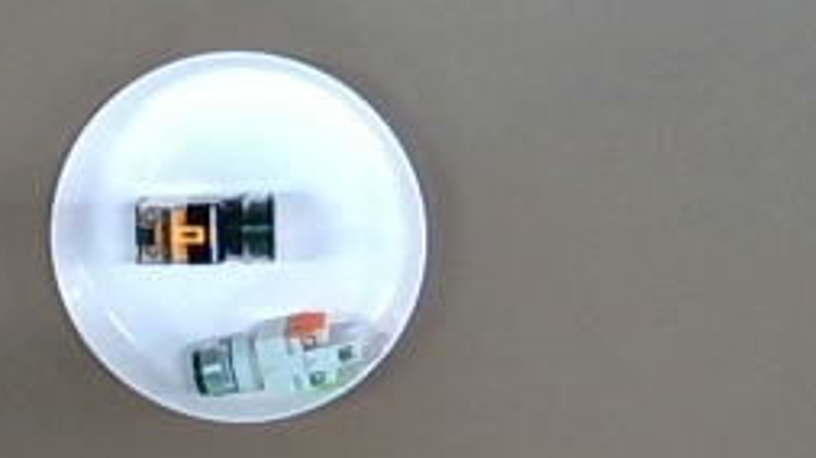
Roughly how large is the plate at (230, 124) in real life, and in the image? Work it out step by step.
Real span ~ 18.3 cm
Edge pixels: (53, 237), (424, 237)
Span in the image = 424 - 53 = 371 px
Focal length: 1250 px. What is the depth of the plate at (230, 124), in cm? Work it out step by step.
Distance = focal length * real span / span in the image = 1250 * 18.3 / 371 = 61.7 cm
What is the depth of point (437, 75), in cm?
61.8
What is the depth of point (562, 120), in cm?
61.8
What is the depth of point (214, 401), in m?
0.62
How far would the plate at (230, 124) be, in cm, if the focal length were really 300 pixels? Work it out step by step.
Distance = focal length * real span / span in the image = 300 * 18.3 / 371 = 14.8 cm
